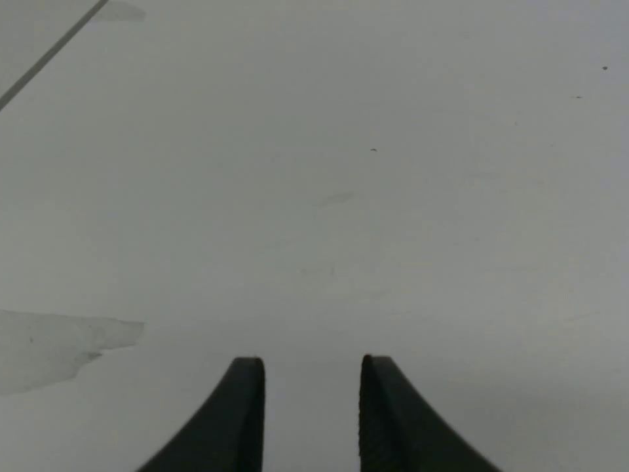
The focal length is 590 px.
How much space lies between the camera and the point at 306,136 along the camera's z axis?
0.36 m

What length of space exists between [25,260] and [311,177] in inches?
6.07

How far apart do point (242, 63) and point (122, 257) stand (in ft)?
0.66

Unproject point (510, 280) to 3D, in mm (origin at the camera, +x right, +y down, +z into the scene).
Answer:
(88, 20, 271)

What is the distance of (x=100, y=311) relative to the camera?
26.4 cm

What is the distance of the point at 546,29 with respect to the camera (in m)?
0.45

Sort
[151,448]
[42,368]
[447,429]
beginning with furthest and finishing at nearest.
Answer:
[42,368] → [151,448] → [447,429]

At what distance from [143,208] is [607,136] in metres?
0.27

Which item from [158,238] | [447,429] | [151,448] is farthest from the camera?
[158,238]

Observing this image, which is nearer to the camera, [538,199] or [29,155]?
[538,199]

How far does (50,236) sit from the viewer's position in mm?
301

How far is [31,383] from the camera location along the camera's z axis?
9.35 inches

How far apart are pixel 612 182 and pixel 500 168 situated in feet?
0.18

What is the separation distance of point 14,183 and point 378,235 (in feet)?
0.69

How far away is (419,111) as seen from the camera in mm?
374

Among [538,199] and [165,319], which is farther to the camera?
[538,199]

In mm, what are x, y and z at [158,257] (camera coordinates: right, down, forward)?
(-77, 10, 288)

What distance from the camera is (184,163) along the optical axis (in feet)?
1.13

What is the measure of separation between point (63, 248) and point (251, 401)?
0.756 ft

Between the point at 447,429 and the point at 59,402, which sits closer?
the point at 447,429

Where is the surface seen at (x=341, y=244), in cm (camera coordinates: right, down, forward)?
(1.3, 0.4, 29.1)

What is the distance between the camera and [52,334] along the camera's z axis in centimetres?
25.5

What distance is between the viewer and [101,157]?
350mm
